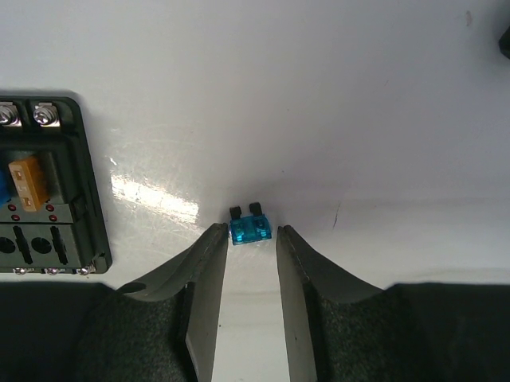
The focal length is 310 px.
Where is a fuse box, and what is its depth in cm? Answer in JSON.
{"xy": [52, 223], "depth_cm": 13.1}
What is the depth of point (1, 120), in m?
0.122
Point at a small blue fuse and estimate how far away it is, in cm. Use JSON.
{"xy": [252, 228], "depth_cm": 14.5}
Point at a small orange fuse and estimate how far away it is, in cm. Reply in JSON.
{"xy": [27, 174], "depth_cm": 11.3}
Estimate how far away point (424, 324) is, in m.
0.031
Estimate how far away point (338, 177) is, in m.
0.143
